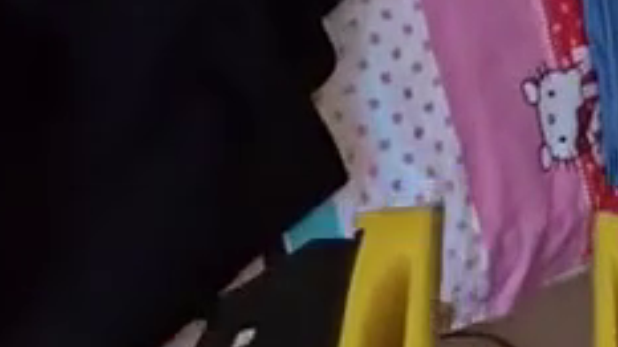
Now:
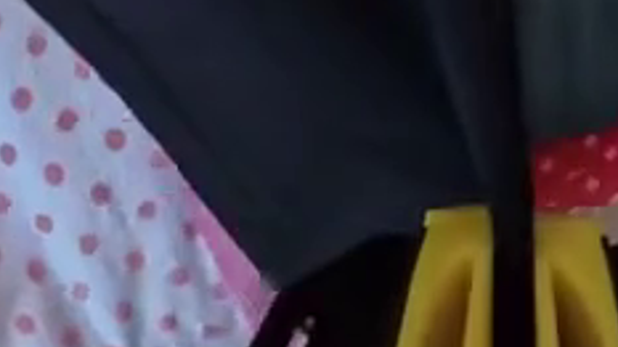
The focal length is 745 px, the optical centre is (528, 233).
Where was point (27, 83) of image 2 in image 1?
[399, 110]
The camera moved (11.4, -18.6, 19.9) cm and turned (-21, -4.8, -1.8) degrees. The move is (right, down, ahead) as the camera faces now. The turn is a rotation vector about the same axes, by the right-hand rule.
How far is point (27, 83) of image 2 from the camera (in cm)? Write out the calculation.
Same point in image 1: (399, 110)
Lens distortion: too large to triangulate
Depth: about 19.4 cm
